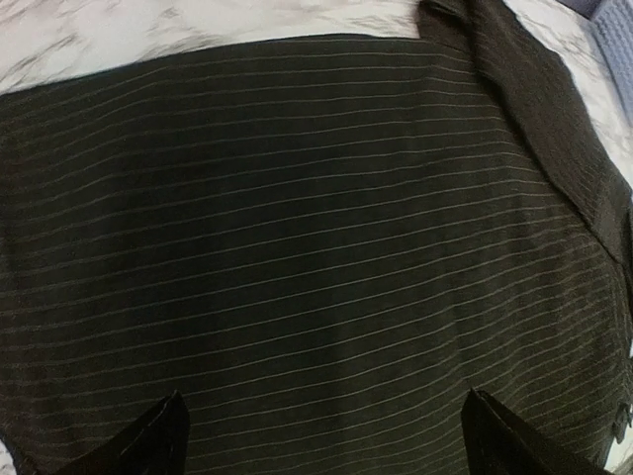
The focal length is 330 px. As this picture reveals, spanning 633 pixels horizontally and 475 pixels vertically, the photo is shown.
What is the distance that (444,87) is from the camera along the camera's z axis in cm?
24.0

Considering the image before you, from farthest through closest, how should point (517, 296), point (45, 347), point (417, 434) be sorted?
1. point (517, 296)
2. point (417, 434)
3. point (45, 347)

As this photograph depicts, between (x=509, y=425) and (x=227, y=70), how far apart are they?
24.2cm

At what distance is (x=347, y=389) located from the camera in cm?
20.1

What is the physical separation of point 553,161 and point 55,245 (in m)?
0.407

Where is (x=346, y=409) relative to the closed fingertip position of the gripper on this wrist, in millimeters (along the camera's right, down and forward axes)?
(15, 54, 107)

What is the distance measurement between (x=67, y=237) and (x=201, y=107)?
120mm

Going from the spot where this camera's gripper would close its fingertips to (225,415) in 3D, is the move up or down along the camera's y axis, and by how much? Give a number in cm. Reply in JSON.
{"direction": "down", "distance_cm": 5.3}

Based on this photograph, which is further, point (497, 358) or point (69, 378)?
point (497, 358)

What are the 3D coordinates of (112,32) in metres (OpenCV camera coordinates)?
(-0.169, -0.170, 0.194)

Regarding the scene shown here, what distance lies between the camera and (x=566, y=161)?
265 mm

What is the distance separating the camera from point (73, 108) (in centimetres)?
17.2

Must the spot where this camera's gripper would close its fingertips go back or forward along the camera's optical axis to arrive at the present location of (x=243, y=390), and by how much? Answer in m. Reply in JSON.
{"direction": "forward", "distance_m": 0.094}

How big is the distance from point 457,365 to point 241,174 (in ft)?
0.654

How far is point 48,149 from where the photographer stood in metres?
0.167

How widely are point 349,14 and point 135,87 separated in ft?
0.597

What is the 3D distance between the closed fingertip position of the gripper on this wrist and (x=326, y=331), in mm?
109

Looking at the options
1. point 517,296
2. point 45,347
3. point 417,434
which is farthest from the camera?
point 517,296

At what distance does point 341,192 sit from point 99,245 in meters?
0.157

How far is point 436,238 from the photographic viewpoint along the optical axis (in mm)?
225

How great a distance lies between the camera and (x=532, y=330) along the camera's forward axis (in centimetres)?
23.7

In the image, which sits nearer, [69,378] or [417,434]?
[69,378]

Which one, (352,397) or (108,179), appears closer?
(108,179)

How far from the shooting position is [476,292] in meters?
0.228

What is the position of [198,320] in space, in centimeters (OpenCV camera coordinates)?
(-7.4, 4.5, 18.6)

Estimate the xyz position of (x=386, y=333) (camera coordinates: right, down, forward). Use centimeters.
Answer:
(4.1, 5.9, 21.0)

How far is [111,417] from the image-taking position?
164mm
